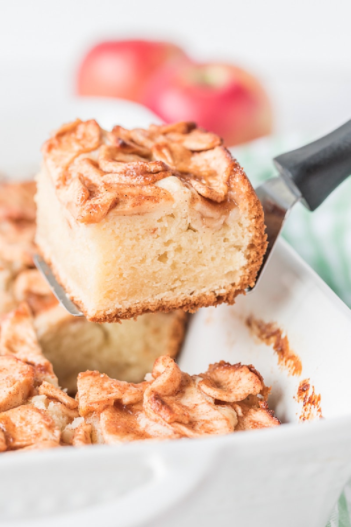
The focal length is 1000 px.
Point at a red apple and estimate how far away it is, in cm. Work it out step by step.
Location: (211, 99)
Endpoints: (149, 82), (271, 116)
Size in pixels = √((271 − 149)² + (116 − 82)²) = 127 px
True size ≈ 7.7 cm
Depth = focal length × true size ÷ size in pixels = 1000 × 7.7 ÷ 127 = 60.6 cm
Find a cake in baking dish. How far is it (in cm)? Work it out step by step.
Location: (146, 219)
Endpoints: (37, 190), (264, 249)
Size in pixels = √((264 − 37)² + (249 − 190)²) = 235 px
True size ≈ 7.6 cm
Depth = focal length × true size ÷ size in pixels = 1000 × 7.6 ÷ 235 = 32.3 cm
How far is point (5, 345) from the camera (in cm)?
34.3
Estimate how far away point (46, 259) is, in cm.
37.1
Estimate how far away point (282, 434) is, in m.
0.256
